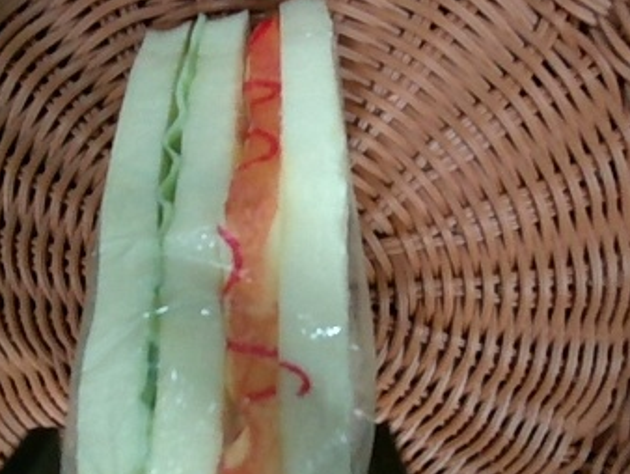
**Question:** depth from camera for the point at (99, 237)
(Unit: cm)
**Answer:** Approximately 14.5cm.

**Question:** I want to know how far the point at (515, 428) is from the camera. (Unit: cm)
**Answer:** Roughly 21.6cm.

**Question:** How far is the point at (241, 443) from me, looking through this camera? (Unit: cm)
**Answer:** Somewhere near 12.4cm.

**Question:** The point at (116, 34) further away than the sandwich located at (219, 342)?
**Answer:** yes

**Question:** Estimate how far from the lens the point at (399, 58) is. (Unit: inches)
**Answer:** Roughly 7.3in.

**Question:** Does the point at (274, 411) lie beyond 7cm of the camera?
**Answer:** yes

